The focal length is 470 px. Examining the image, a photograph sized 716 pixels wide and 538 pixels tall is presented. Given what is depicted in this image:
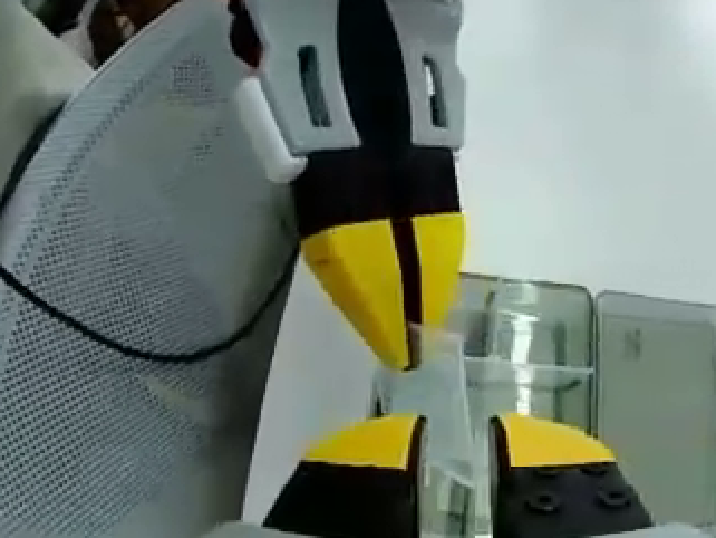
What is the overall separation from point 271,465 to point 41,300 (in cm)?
16.8

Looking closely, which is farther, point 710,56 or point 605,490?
point 710,56

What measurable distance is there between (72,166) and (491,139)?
1.044 ft

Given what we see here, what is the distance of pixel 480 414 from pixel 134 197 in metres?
0.251

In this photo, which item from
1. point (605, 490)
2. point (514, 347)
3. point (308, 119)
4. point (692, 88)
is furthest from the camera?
point (692, 88)

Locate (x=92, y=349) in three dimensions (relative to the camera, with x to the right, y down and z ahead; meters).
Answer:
(-0.156, 0.050, 0.242)

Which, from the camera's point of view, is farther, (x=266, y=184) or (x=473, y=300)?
(x=266, y=184)

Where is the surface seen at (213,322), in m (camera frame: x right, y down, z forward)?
(-0.102, 0.039, 0.321)

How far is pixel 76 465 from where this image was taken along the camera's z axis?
0.728 feet

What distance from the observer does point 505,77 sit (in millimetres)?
408

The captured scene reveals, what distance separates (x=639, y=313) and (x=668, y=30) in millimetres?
410

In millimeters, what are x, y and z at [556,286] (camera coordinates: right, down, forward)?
(120, 13, 269)

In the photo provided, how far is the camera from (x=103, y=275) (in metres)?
0.252

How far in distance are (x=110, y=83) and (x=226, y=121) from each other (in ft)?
0.303

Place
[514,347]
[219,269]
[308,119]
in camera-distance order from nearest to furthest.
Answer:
1. [308,119]
2. [514,347]
3. [219,269]

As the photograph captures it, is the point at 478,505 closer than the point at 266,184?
Yes

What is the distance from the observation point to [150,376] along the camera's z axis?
276mm

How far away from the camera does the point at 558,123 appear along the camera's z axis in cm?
37.7

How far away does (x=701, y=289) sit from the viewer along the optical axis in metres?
0.293

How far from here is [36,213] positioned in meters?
0.212

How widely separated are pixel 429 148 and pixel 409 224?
2.6 centimetres

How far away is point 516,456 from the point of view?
0.087 m

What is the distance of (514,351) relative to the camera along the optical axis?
0.971ft
